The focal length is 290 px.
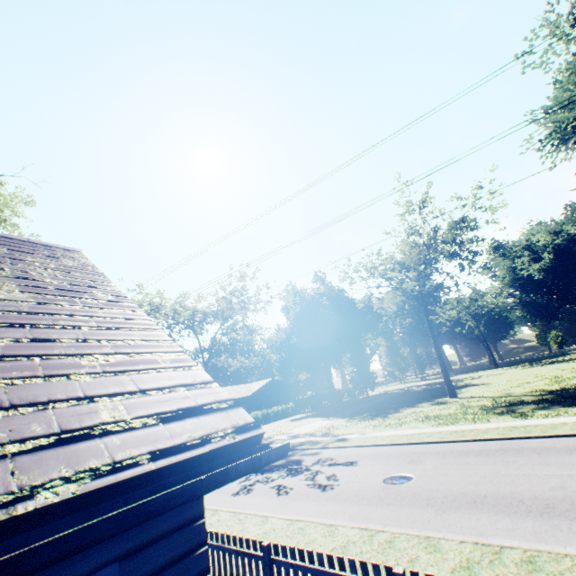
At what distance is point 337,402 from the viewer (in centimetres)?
5556

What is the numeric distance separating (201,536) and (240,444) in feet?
2.10

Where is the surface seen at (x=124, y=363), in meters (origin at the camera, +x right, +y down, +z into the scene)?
(-1.61, 0.74, 2.83)

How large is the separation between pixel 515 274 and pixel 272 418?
61.8m

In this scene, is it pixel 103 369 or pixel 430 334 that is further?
pixel 430 334

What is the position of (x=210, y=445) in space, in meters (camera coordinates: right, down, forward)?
(-0.58, 1.17, 2.15)

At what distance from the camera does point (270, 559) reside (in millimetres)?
5117

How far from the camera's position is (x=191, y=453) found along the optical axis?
2008mm

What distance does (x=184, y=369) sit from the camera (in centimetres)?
311

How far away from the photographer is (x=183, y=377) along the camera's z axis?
2.94 meters

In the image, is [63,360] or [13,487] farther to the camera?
[63,360]

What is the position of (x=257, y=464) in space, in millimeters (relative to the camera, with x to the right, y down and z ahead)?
(-227, 1329, 2164)

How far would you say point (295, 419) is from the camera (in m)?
39.6

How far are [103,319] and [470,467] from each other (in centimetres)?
1271

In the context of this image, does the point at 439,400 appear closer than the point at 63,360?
No

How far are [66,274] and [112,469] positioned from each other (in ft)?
14.6

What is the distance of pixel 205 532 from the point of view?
2123 mm

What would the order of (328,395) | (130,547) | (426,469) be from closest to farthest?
(130,547) → (426,469) → (328,395)

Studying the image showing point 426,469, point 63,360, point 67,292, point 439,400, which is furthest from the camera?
point 439,400

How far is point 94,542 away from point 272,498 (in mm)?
12267

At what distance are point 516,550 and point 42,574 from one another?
25.8ft

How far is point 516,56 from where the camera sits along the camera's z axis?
2953 centimetres

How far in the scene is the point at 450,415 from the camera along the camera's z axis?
20094 millimetres
